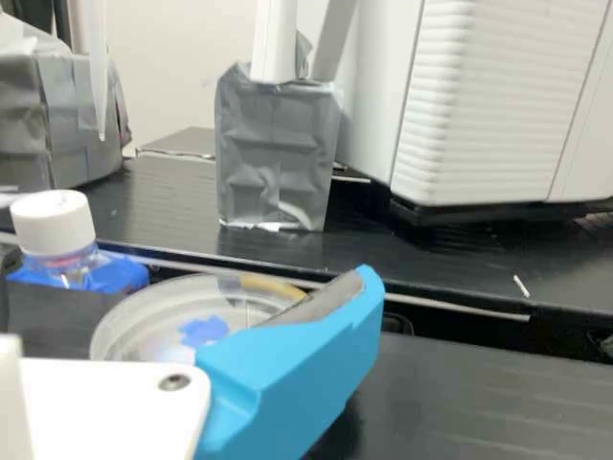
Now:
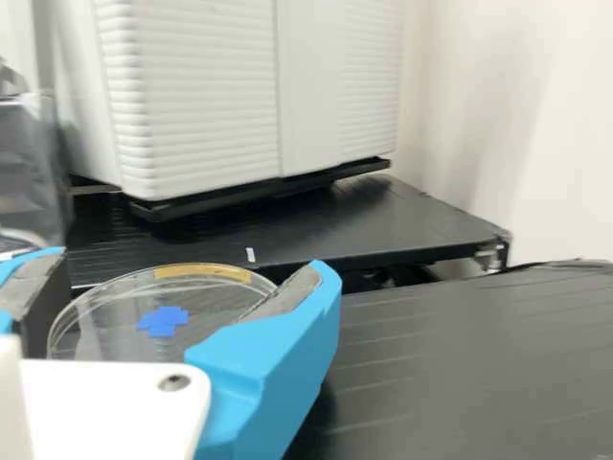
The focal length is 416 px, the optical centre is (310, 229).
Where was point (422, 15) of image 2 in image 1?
out of view
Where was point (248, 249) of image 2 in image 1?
[515, 277]
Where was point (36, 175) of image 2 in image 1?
[321, 159]
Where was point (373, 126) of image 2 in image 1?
out of view
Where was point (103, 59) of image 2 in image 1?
[417, 57]
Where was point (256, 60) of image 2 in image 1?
[568, 71]
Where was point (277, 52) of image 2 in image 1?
[591, 63]
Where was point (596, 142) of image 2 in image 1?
out of view
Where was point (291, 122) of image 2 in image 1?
[578, 142]
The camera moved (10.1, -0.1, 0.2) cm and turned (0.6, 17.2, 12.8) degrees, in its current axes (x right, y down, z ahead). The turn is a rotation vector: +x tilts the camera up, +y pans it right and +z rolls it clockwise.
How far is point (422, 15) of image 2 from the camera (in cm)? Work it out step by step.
Match in image 1: out of view, so can't triangulate
Depth by eye ≈ 45.7 cm
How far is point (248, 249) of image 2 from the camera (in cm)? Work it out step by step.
Match in image 1: (515, 277)
Lens distortion: small
With the camera's turn undone = (515, 277) rotated by (-0.6, -17.2, -12.8) degrees = (382, 248)
Shift in x = 382 - 248 = 134 px
Pixels from centre = 382 - 310 = 72 px
Depth = (focal length × move right - pixels from centre × move ahead) / shift = (416 × 10.1 - 72 × 0.2) / 134 = (4201.6 - 14.4) / 134 = 4187.2 / 134 = 31.2 cm
